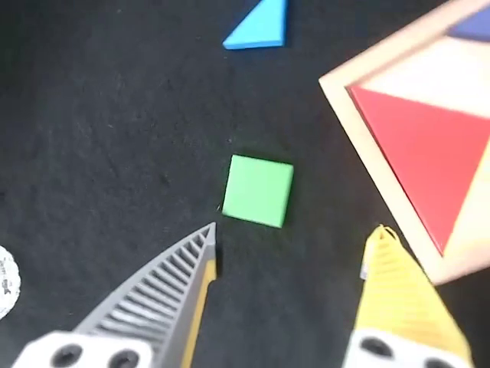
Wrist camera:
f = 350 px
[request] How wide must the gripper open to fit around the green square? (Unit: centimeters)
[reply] 3.6 centimetres
